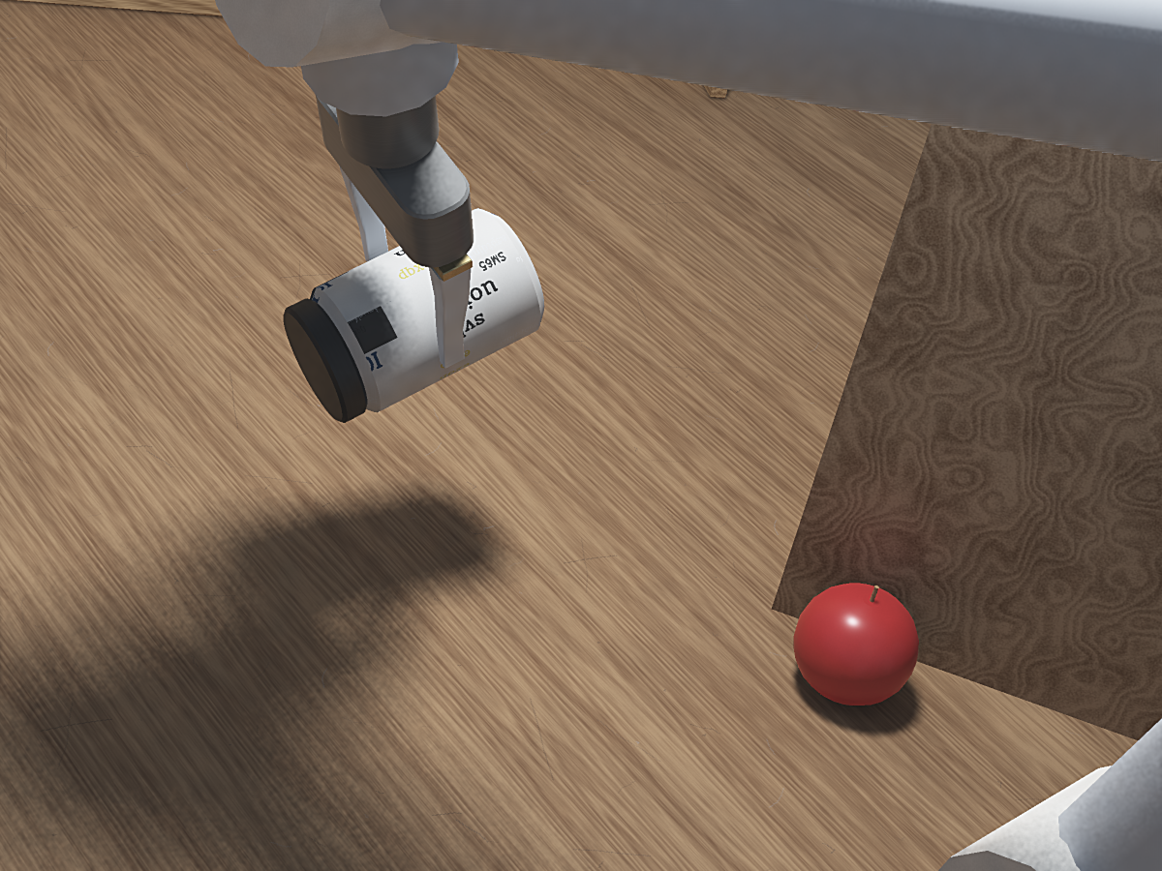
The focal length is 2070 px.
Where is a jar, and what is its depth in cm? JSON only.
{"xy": [393, 322], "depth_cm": 106.4}
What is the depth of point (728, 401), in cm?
140.8
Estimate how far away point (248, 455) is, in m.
1.251
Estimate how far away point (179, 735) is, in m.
1.050
